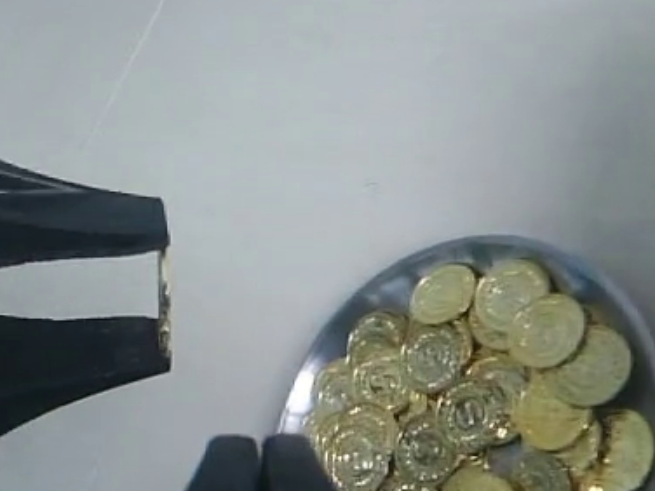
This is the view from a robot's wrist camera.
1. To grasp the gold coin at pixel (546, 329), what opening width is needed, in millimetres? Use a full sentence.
The true width of the gold coin at pixel (546, 329) is 34 mm.
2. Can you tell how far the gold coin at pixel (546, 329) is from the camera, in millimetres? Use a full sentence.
Seen from the camera, the gold coin at pixel (546, 329) lies at a depth of 362 mm.
